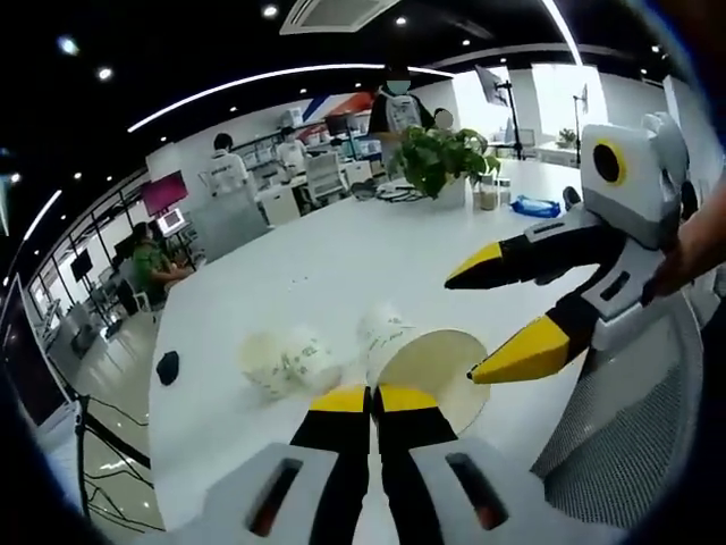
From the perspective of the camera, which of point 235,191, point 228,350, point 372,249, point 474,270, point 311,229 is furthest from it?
point 235,191

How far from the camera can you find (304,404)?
0.969ft

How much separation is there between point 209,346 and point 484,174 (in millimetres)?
944

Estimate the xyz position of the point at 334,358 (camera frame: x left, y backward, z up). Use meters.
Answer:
(0.046, -0.301, -0.114)

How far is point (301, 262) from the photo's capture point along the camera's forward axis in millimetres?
693

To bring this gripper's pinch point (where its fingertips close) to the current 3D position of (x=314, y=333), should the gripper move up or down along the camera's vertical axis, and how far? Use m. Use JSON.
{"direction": "down", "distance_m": 0.038}

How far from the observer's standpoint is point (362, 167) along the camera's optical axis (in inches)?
126.54

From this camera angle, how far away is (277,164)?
15.450 ft

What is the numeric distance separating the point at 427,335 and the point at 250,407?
335mm

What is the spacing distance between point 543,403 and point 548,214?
632 mm

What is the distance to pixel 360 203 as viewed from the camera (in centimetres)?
112.2

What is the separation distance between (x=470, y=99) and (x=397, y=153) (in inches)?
212.54

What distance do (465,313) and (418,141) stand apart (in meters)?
0.612

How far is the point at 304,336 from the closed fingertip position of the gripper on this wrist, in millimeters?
227

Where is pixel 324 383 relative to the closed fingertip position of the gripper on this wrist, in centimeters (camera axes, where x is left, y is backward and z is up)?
(5.7, -17.1, -10.0)

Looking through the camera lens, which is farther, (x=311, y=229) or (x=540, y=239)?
(x=311, y=229)

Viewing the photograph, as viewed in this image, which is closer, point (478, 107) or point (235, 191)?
point (235, 191)

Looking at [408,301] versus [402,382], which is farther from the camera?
[408,301]

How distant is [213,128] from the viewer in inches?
141.28

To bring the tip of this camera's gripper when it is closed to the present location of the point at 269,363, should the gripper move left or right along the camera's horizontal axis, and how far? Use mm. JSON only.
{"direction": "left", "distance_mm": 128}

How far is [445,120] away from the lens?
6.378ft

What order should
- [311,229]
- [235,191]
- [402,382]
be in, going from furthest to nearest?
[235,191]
[311,229]
[402,382]

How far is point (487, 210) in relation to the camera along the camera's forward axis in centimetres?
73.6

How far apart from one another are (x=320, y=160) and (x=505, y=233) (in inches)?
111.96

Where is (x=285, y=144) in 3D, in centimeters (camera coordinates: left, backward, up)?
(147.7, -363.8, 223.9)

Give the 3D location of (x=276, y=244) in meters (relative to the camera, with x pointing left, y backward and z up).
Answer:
(0.365, -0.894, 0.106)

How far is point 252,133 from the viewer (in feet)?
13.865
